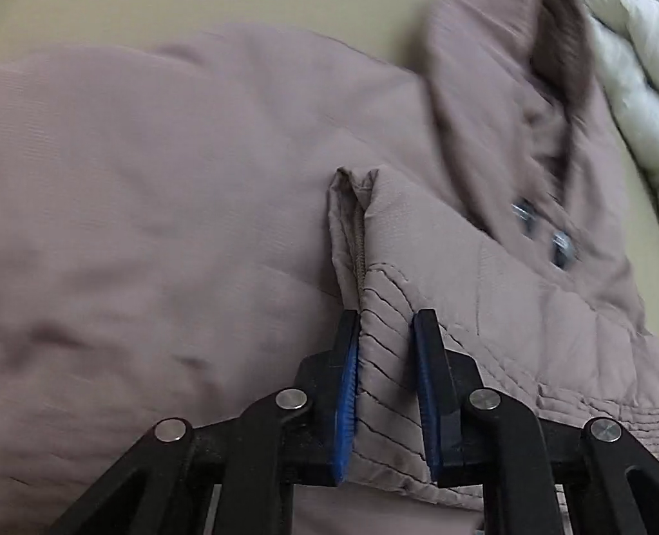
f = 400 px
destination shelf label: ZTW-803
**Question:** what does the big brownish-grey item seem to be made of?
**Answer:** it looks like it's made of a soft woven fabric.

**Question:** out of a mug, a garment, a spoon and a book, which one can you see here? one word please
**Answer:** garment

**Question:** Which is closer to where the photo was taken from, pixel column 355, row 518 or pixel column 88, row 472?
**Answer:** Pixel column 88, row 472.

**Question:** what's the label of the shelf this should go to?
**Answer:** it should go to the shelf labelled ZTW-803.

**Question:** Quick one: depth of pixel column 219, row 212?
**Answer:** About 15.3 centimeters.

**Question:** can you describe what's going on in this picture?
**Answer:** a two-fingered black gripper with blue pads is reaching in around a folded part of a brownish-grey piece of clothing. the clothing is spread over a pale yellow-green surface, and something puffy and pale green sits in the top right corner.

**Question:** Which lies at a shorter distance from the camera: pixel column 513, row 176 or the taupe quilted hooded coat at column 109, row 219?
**Answer:** The taupe quilted hooded coat at column 109, row 219.

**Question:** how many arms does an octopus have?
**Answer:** an octopus has eight arms.

